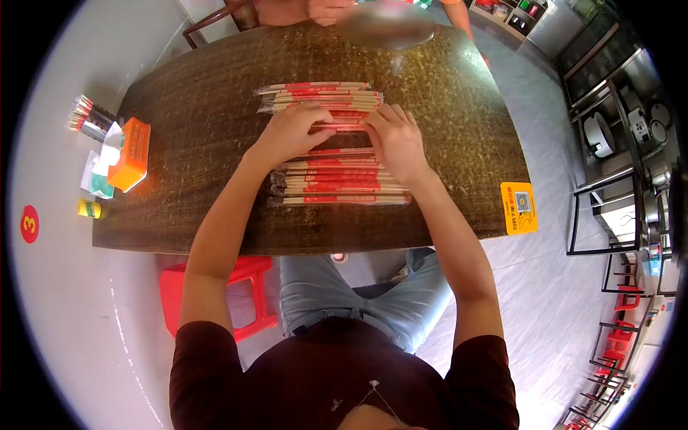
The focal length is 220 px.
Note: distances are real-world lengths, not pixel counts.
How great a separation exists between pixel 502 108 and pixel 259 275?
1.017 metres

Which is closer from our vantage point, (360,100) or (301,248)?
(301,248)

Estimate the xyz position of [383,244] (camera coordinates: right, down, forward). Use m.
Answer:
(0.051, 0.047, 0.325)

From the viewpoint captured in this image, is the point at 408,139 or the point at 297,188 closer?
the point at 408,139

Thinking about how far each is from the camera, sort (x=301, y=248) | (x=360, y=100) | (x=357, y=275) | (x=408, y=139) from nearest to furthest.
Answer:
(x=408, y=139) < (x=301, y=248) < (x=360, y=100) < (x=357, y=275)

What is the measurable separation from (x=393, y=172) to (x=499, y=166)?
23.3 centimetres

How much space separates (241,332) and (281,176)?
2.524 feet

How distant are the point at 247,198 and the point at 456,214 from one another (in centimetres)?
28.9

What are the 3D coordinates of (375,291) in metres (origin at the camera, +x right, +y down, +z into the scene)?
(0.071, 0.212, 0.571)

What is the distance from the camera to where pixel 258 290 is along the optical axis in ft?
2.812

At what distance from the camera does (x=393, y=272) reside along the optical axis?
39.99 inches

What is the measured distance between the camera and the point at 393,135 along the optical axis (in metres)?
0.268

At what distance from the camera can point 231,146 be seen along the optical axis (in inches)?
13.55

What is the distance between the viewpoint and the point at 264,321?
2.695ft

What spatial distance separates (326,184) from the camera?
32.9 cm

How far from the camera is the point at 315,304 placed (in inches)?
19.67

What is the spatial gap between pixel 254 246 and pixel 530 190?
1.741 ft

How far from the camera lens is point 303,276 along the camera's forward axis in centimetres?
53.2

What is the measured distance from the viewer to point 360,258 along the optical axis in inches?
40.11

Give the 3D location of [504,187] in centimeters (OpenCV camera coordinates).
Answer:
(29.1, -4.9, 34.0)

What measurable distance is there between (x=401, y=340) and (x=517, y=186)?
0.435 metres

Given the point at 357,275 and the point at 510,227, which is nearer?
the point at 510,227

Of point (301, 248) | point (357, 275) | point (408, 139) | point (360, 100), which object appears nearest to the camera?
point (408, 139)
